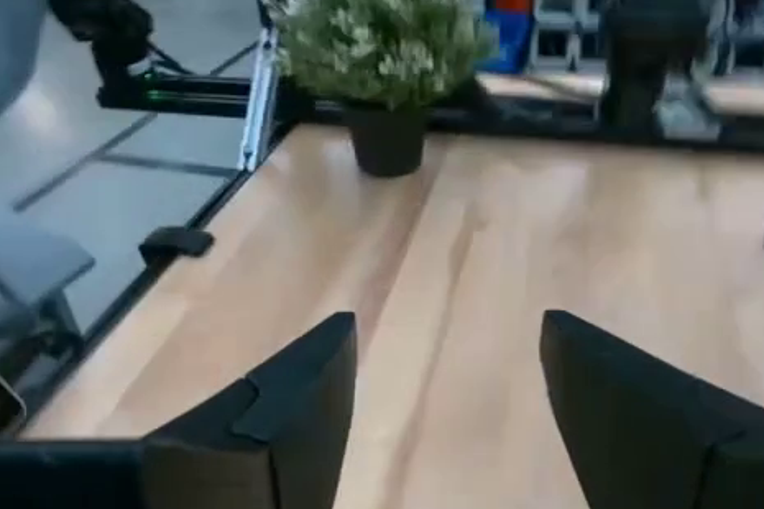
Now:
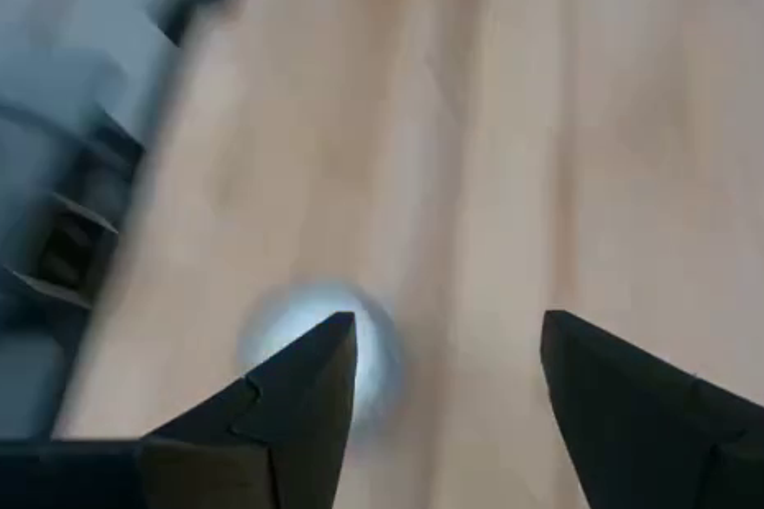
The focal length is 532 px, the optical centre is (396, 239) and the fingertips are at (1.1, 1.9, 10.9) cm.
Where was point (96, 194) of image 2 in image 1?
[26, 377]
